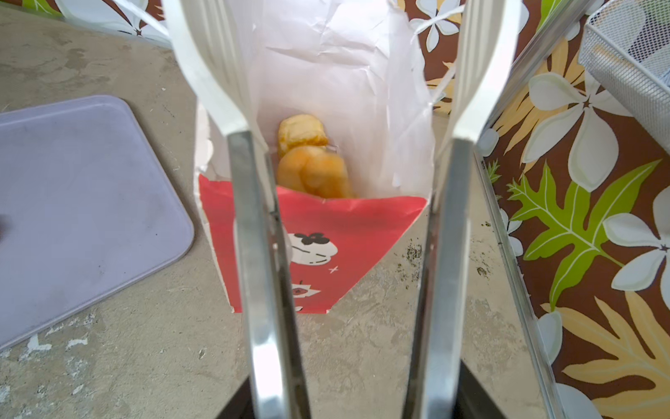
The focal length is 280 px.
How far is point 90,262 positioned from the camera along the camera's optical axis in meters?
0.330

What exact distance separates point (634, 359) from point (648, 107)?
294mm

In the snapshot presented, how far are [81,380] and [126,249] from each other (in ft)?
0.393

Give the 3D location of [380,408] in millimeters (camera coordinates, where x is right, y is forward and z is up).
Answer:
(52, 321, -208)

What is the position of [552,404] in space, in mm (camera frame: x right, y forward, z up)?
(310, 382, -257)

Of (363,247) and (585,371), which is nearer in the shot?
(363,247)

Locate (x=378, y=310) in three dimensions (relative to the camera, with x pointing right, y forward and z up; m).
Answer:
(0.059, 0.374, -0.124)

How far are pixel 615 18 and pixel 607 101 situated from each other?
16.2 cm

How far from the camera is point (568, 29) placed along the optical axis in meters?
0.457

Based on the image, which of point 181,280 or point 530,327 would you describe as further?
point 530,327

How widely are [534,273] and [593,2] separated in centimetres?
43.5

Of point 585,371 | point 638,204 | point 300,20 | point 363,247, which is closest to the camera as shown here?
point 363,247

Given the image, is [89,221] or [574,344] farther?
[574,344]

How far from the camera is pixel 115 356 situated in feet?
0.979

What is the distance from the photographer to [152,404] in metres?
0.287

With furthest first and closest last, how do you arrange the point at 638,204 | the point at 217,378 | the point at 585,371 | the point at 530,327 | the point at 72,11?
1. the point at 72,11
2. the point at 530,327
3. the point at 585,371
4. the point at 638,204
5. the point at 217,378

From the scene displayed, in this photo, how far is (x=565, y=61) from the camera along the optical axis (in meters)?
0.463

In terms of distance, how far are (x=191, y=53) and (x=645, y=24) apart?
455mm

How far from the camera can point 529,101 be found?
1.747 ft

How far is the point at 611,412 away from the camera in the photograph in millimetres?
347

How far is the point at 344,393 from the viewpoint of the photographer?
321 millimetres

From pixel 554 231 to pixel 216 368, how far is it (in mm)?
530

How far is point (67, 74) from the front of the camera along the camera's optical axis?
1.455 ft
